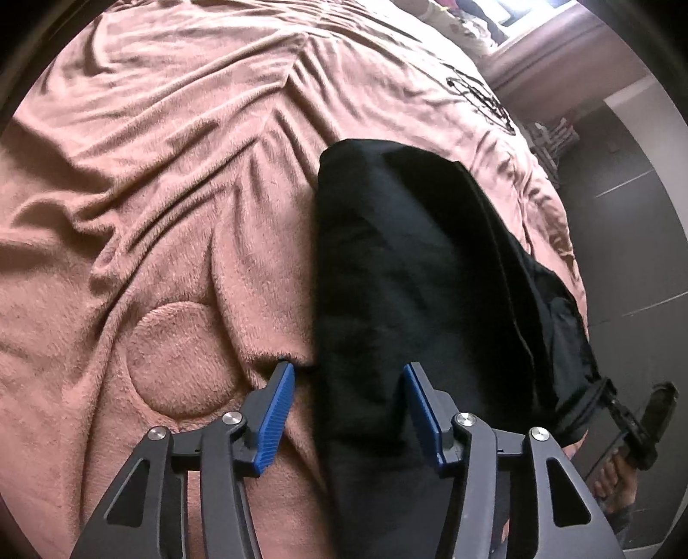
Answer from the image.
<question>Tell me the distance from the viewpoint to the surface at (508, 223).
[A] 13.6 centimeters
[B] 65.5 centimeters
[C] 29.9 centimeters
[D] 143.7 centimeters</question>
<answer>[C]</answer>
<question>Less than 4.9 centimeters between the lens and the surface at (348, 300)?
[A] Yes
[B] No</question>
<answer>[B]</answer>
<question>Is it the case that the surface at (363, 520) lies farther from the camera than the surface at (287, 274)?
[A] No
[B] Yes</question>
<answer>[A]</answer>
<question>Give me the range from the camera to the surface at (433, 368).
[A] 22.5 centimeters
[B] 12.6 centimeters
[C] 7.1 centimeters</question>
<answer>[B]</answer>
